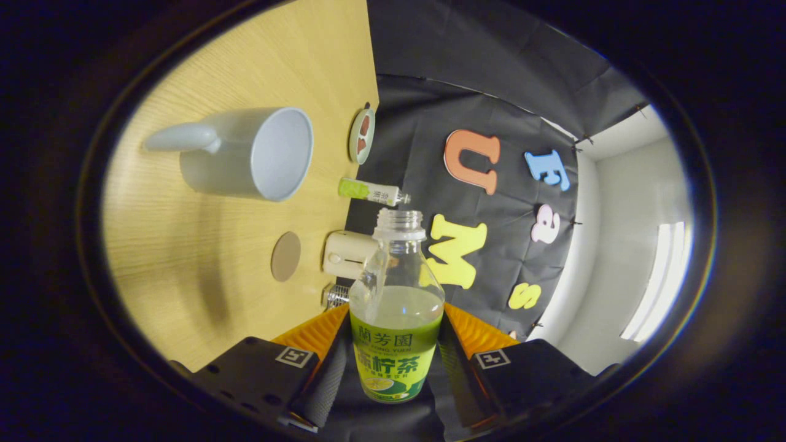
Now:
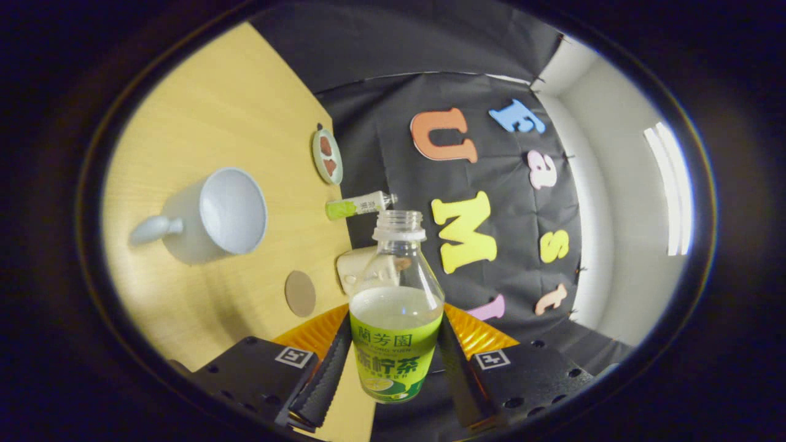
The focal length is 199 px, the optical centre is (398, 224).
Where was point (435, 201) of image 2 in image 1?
[438, 216]
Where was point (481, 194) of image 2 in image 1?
[483, 226]
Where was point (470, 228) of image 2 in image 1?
[459, 252]
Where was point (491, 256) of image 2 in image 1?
[466, 285]
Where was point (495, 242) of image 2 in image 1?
[475, 274]
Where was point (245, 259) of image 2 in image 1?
[250, 203]
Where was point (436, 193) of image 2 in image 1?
[443, 208]
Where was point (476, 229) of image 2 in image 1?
[464, 256]
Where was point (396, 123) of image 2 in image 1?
[436, 130]
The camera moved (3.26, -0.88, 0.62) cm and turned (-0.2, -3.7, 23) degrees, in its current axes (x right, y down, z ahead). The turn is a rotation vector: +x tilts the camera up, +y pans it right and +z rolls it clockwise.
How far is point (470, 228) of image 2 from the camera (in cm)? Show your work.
In image 1: (459, 252)
Lens distortion: small
With the camera's turn undone = (459, 252) rotated by (0.2, 3.7, -23) degrees = (479, 223)
Parallax in x = 479 − 470 = 9 px, too small to triangulate
Depth by eye ≈ 79.1 cm
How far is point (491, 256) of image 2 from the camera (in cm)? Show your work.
In image 1: (466, 285)
Lens distortion: too large to triangulate
Depth by eye ≈ 79.5 cm
